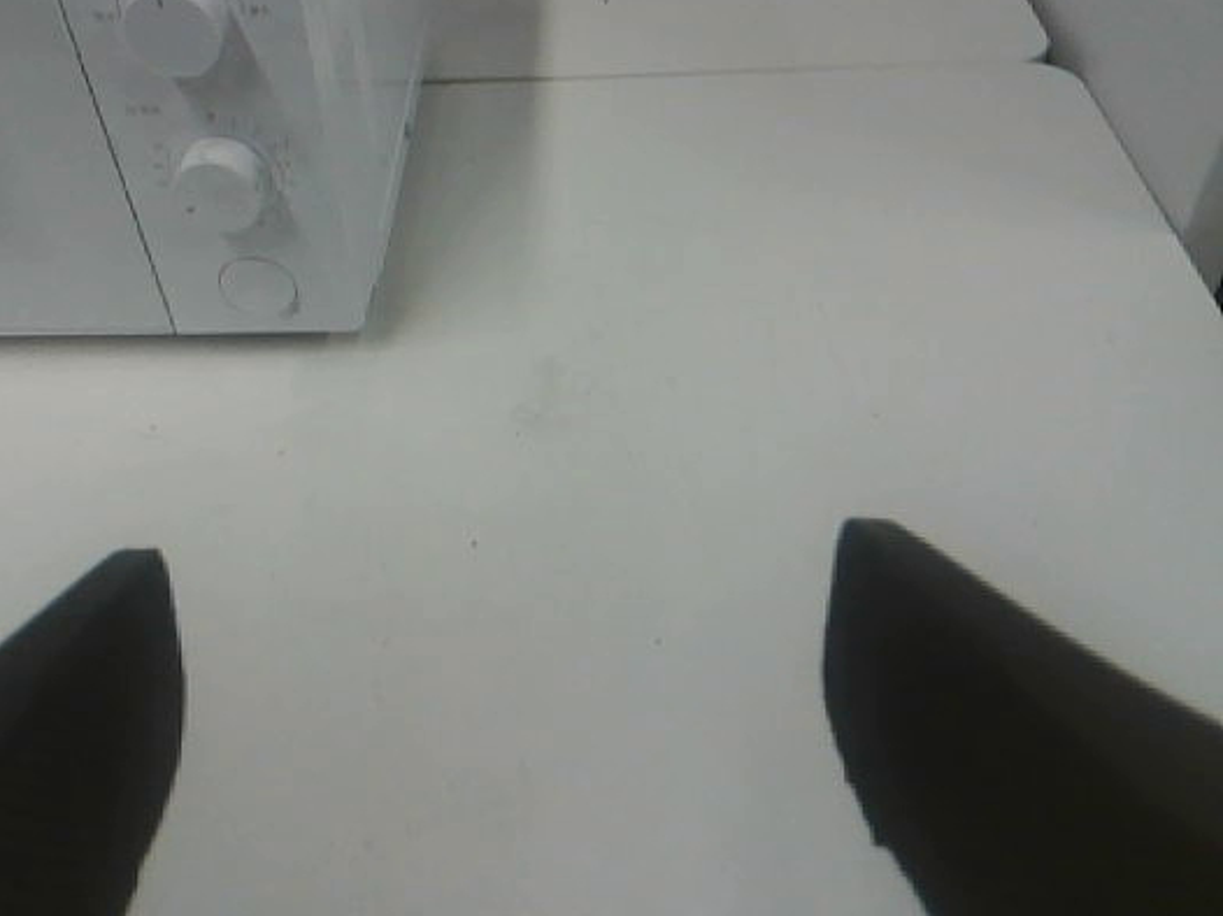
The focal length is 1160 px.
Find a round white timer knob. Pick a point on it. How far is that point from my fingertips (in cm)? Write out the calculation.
Where the fingertips would meet: pixel (481, 619), depth ≈ 12.0 cm
Round white timer knob: pixel (177, 10), depth ≈ 42.3 cm
Forward = object depth - fingertip depth = 42.3 - 12.0 = 30.3 cm
Right of the fingertips ≈ -10.9 cm
Down from the fingertips ≈ -14.3 cm
Straight-line distance = √(forward² + right² + down²) = √(30.3² + (-10.9)² + (-14.3)²) = 35.2 cm
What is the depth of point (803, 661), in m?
0.433
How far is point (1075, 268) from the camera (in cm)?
59.6
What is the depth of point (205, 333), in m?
0.575
